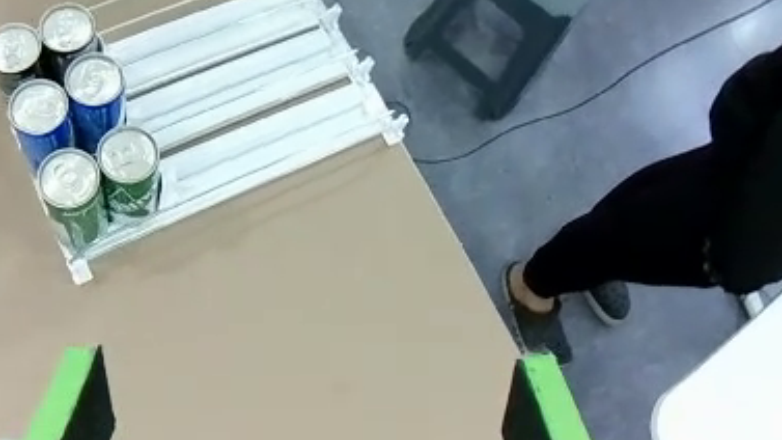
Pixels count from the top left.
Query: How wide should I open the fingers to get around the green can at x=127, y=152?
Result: The green can at x=127, y=152 measures 4.6cm across.
